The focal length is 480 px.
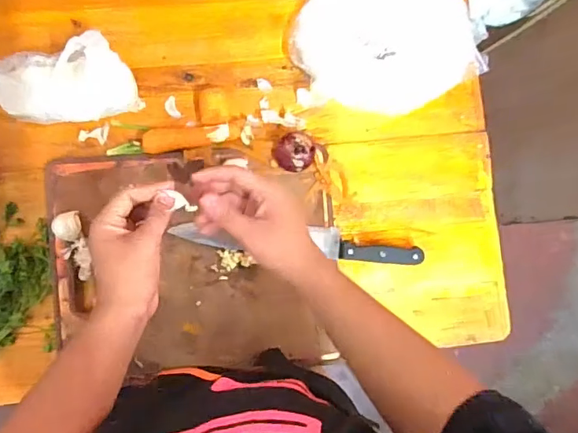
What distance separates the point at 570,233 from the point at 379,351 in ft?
4.316

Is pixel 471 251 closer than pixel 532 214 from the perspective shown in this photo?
Yes

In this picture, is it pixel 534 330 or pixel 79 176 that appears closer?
pixel 79 176

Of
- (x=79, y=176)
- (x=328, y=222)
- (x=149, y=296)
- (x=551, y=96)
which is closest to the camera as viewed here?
(x=149, y=296)

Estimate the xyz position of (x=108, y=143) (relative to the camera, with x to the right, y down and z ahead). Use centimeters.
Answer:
(-24.1, -9.7, 62.0)

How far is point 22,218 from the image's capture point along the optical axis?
0.598 meters

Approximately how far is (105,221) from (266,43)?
37.7cm

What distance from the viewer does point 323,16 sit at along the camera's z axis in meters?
0.666

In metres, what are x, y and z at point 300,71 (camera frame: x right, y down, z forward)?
(0.014, -0.199, 0.668)

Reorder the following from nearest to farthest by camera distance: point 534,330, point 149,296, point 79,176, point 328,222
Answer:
point 149,296 < point 79,176 < point 328,222 < point 534,330

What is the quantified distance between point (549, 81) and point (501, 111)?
162mm

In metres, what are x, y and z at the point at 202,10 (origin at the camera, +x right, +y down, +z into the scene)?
(-0.124, -0.292, 0.678)

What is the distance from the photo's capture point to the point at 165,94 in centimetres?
64.3

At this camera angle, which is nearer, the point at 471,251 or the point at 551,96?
the point at 471,251

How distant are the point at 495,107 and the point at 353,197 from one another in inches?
39.87

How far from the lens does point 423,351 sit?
41.9 centimetres

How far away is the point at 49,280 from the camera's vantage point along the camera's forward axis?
0.593m

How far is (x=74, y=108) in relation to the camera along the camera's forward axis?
1.795 ft

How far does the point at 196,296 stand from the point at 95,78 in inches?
11.78

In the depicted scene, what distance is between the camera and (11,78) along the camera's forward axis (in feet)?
1.802

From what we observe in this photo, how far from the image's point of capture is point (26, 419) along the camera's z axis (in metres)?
0.333

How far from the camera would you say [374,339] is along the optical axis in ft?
1.407

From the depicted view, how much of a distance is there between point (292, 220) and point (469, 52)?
0.429 metres
